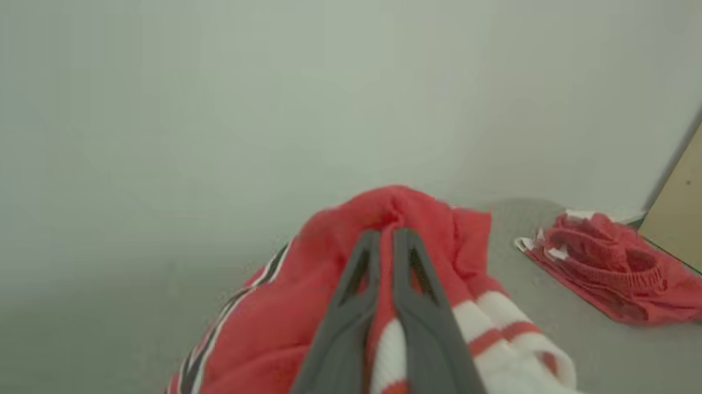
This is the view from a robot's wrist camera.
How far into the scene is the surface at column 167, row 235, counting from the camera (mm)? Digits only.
479

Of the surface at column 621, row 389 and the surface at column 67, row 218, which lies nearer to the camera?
surface at column 621, row 389

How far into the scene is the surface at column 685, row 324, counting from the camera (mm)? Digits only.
362

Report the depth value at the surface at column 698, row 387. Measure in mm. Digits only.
293

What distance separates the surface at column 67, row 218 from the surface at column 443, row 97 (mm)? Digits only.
481

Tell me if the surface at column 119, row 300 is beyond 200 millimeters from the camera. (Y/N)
Y

